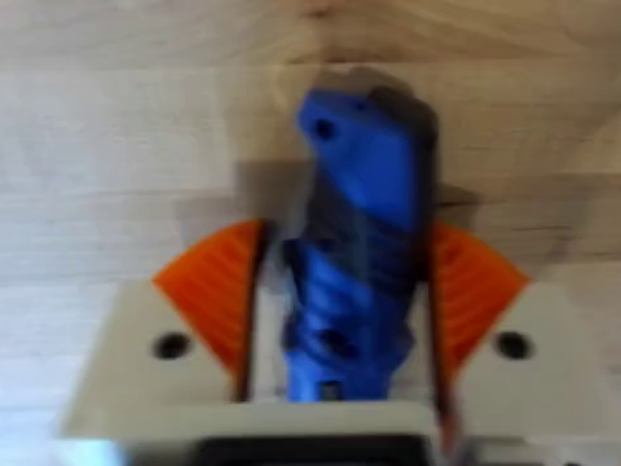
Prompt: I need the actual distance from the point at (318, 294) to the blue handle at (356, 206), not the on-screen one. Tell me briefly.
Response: Looks like 4.1 centimeters.

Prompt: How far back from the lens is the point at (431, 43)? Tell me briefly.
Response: It's about 15.7 centimeters away.

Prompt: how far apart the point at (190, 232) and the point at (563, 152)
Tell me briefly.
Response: Around 15.4 centimeters, point to point.

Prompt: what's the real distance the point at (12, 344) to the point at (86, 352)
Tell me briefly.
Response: Estimated: 3.5 centimeters.

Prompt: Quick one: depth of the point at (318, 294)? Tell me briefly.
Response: That's 19.5 centimeters.

